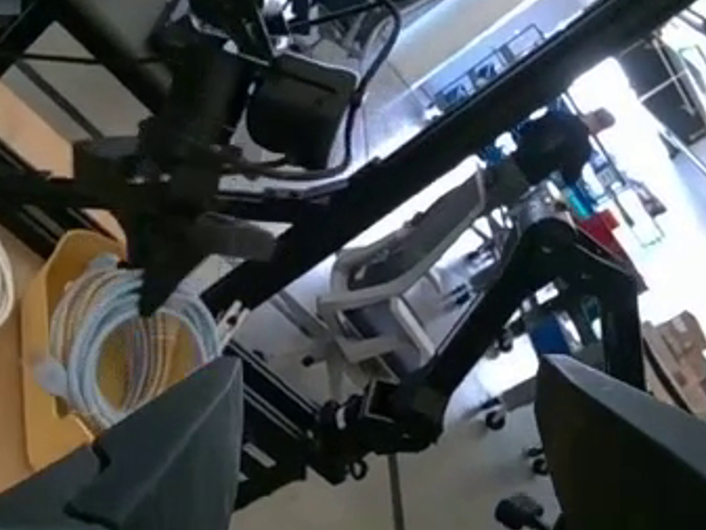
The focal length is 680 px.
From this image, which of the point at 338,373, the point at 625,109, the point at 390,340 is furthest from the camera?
the point at 625,109

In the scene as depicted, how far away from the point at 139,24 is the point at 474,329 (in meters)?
0.594

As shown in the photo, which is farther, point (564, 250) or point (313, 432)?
point (313, 432)

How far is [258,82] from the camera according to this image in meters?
0.487

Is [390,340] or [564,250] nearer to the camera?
[564,250]

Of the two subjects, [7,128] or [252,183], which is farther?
[7,128]

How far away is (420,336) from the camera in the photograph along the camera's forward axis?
2324 mm

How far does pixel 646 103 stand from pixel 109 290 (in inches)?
200.94

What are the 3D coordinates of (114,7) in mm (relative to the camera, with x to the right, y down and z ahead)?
(-310, -334, 862)

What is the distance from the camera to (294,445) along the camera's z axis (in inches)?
30.22

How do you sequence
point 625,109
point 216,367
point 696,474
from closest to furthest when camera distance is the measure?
point 696,474, point 216,367, point 625,109

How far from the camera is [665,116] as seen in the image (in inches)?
193.07

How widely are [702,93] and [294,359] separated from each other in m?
3.848

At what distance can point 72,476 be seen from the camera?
6.6cm

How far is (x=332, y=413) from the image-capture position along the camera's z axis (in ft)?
2.657

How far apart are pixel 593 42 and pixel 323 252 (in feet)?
0.915

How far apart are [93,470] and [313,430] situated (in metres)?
0.752

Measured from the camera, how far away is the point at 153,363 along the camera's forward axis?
1.882 feet

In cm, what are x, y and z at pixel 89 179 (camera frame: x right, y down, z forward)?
(-18.1, -5.9, 45.5)

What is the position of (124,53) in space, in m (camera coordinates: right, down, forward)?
(-0.290, -0.268, 0.844)

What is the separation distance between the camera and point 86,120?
216.4cm

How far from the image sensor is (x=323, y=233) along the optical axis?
2.005 feet

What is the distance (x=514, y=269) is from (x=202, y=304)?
1.047 ft
